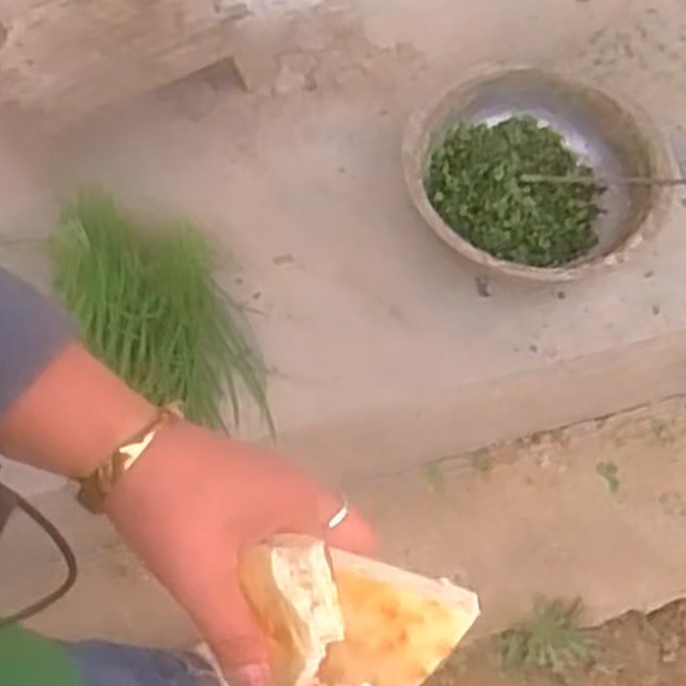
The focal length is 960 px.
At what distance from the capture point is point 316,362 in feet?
3.94

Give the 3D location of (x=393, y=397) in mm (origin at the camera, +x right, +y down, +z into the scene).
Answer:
(63, 68, 1200)

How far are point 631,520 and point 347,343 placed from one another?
53.4 cm

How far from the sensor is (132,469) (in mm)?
374

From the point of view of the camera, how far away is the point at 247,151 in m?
1.33

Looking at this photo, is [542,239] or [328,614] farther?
[542,239]

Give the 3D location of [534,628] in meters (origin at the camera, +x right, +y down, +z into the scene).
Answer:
(0.265, 0.397, 1.322)

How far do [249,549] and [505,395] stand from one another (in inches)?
35.14

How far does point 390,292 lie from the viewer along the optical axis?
1.25m

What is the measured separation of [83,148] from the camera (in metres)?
1.28

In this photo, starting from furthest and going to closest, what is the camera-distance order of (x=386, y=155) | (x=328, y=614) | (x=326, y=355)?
(x=386, y=155) → (x=326, y=355) → (x=328, y=614)

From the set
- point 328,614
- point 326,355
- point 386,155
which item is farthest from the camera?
point 386,155

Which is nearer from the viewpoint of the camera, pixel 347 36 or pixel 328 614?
pixel 328 614

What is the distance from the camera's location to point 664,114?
4.564ft

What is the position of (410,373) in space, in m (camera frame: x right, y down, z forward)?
(0.085, 0.038, 1.202)

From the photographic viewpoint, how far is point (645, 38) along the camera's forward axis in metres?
1.47

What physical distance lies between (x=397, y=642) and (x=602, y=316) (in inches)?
35.42

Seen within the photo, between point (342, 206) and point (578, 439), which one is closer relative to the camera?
point (342, 206)

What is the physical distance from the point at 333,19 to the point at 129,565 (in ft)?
2.75

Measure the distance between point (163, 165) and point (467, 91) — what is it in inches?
16.52

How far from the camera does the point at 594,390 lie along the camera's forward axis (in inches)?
53.11

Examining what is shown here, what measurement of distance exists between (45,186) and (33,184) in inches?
0.66

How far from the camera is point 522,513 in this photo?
4.622 ft
